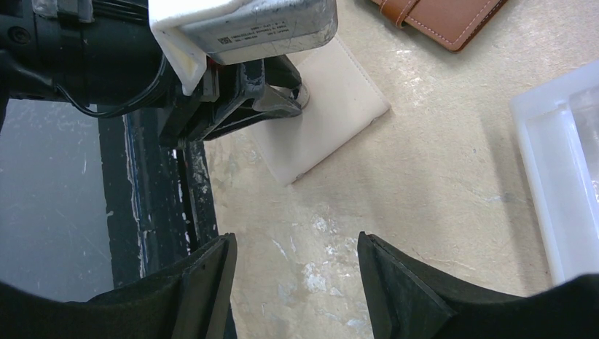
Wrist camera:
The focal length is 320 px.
Q: Compute the norm of the vector from point 206,278 to point 440,62.
[A] 0.54 m
[B] 0.34 m
[C] 0.21 m
A: [C]
Q: closest to cam between point 256,130 and point 404,317?
[A] point 404,317
[B] point 256,130
A: [A]
Q: whats closer to the camera point 206,278 or point 373,200
[A] point 373,200
[B] point 206,278
A: [B]
Q: Which one is more distant from the lens: point 119,300 or point 440,62?
[A] point 440,62
[B] point 119,300
A: [A]
Q: How much distance separates the camera from point 397,283?
[A] 0.15 m
[B] 0.09 m
[C] 0.23 m
[D] 0.06 m
A: [B]
